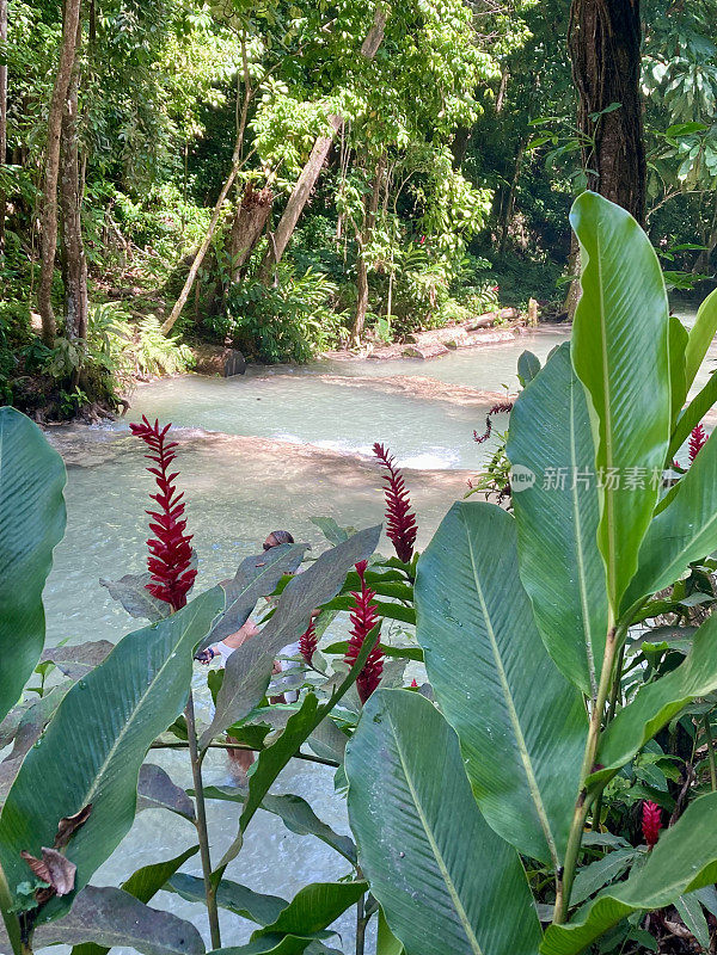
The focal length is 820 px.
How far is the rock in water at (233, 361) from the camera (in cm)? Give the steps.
Opposite edges: (230, 348), (230, 377)
Actual size ≈ 34.4 cm
Size in the image = 377 − 348 = 29 px
Distance from the camera = focal length × actual size ÷ size in the image = 820 × 34.4 ÷ 29 = 972.7 cm
